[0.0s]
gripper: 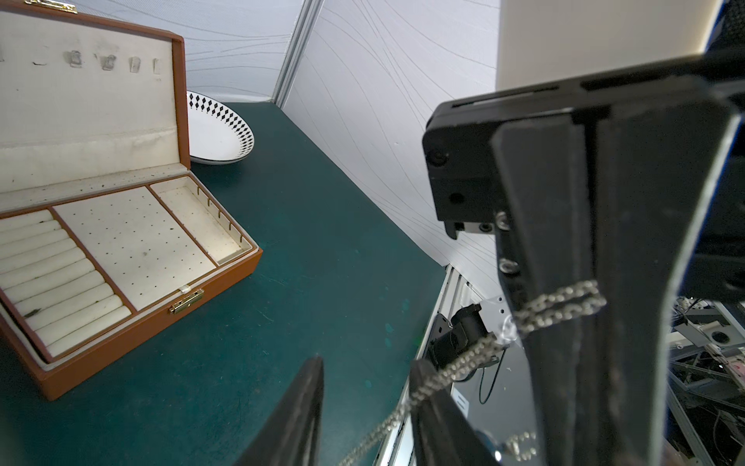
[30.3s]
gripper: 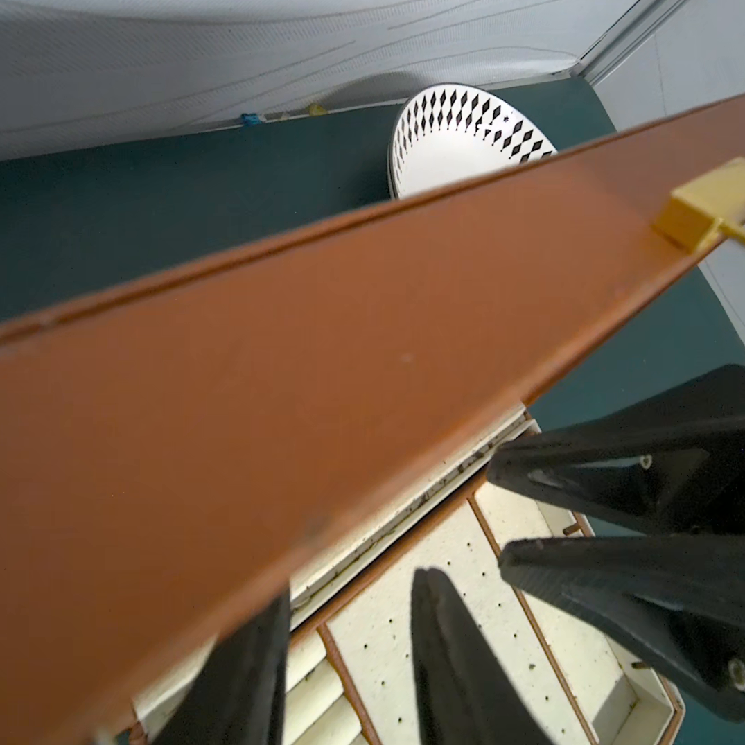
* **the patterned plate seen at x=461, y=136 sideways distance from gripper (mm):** right 90
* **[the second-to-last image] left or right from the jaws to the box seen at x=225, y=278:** left
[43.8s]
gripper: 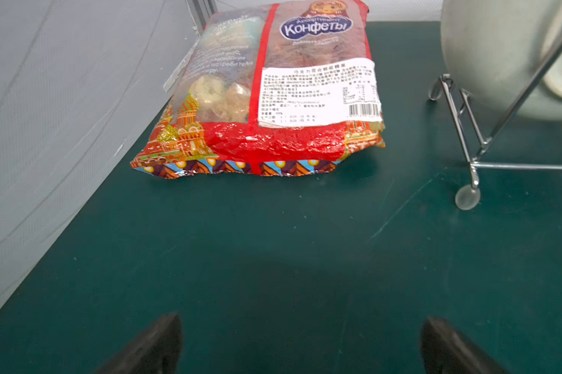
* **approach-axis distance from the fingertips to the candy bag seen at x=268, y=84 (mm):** 169
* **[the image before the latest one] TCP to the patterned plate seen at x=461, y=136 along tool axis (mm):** 357
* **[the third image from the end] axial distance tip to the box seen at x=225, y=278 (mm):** 226
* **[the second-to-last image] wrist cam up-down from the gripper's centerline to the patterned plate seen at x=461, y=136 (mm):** up 47
